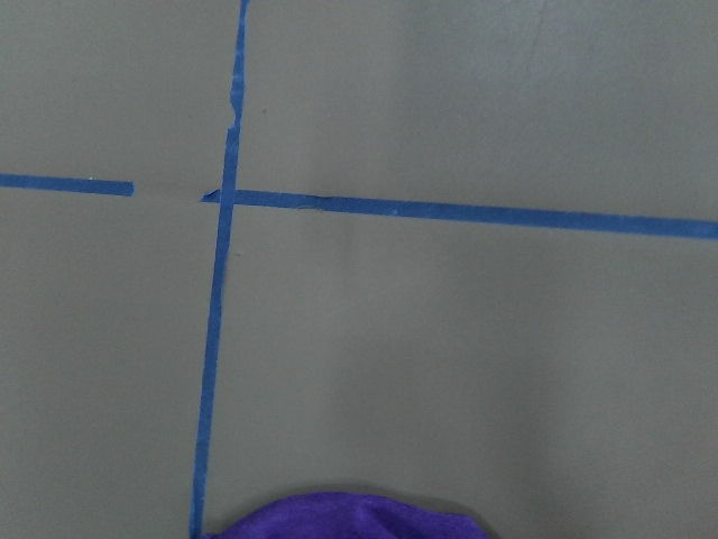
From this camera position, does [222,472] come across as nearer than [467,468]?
No

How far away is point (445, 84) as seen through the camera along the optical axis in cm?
31.1

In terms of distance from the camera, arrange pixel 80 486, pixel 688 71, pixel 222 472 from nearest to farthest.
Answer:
pixel 688 71 → pixel 222 472 → pixel 80 486

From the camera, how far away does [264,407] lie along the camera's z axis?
33.7 centimetres

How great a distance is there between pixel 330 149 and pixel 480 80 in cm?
9.9

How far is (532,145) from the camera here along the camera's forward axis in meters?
0.299

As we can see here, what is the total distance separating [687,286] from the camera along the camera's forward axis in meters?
0.279

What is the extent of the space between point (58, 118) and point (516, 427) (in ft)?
1.239

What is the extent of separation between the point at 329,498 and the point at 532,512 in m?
0.119

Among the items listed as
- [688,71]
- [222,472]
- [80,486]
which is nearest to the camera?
[688,71]

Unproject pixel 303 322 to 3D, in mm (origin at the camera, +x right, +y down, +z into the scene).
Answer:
(-36, 35, 331)

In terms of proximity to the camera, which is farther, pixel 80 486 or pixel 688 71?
pixel 80 486

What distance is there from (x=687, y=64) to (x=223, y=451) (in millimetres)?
360

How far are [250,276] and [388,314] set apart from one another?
95 millimetres

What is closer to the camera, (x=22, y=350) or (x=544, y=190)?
(x=544, y=190)

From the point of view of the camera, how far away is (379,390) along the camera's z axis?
31.9 cm

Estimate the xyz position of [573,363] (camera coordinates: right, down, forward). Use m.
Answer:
(0.120, 0.054, 0.293)

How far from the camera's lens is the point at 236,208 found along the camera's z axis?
1.125 feet

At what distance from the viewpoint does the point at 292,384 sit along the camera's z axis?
333 mm

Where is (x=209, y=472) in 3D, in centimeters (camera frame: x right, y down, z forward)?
(-10.1, 13.6, 34.6)

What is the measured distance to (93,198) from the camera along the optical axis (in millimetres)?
370

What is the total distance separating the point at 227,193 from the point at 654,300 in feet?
0.870

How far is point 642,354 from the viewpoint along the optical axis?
284 millimetres
